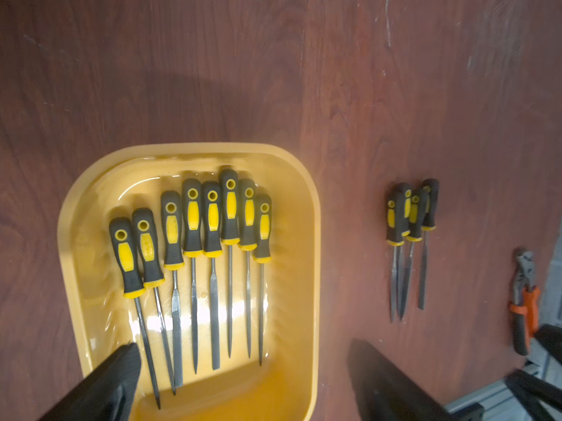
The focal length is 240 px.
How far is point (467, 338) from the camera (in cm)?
40.5
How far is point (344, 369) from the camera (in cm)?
31.5
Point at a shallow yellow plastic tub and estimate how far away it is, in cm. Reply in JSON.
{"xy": [245, 391], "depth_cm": 24.4}
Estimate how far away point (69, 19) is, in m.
0.163
